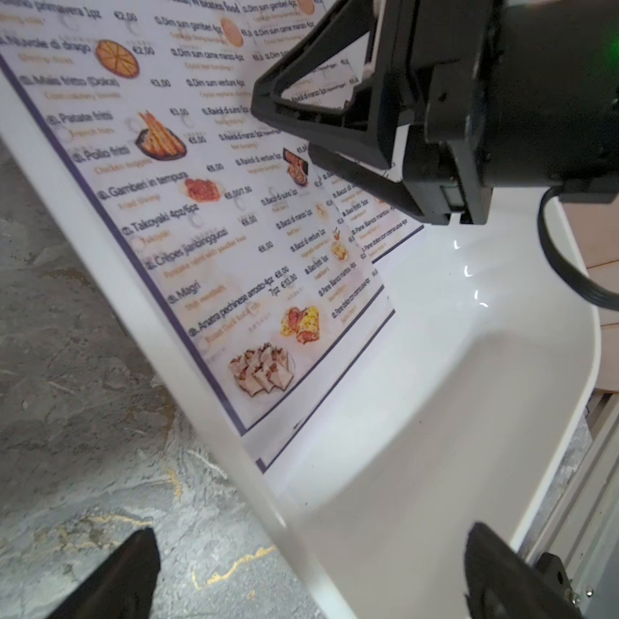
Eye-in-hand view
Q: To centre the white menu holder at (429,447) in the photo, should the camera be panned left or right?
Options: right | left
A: right
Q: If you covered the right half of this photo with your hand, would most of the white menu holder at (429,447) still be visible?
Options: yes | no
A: no
